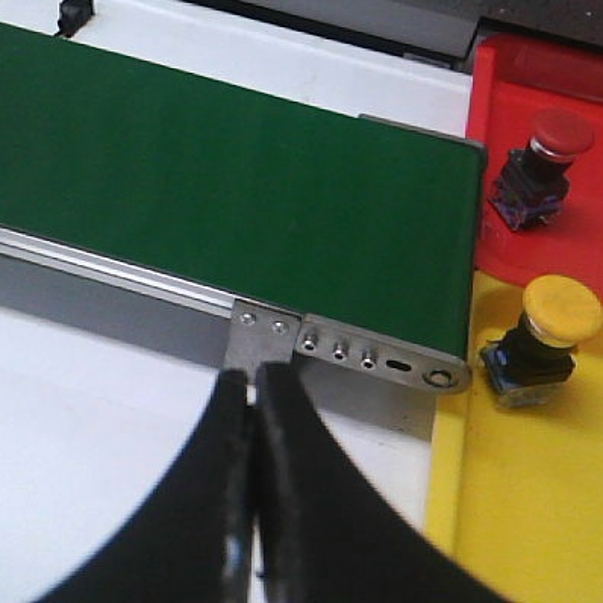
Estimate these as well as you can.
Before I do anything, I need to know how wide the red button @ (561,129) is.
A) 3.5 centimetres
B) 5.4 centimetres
A

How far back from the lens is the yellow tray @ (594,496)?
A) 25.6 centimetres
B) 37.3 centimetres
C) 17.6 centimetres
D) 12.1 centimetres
B

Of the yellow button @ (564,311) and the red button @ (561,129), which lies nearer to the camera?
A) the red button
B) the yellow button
B

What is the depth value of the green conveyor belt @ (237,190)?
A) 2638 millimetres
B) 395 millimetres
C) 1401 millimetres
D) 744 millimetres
B

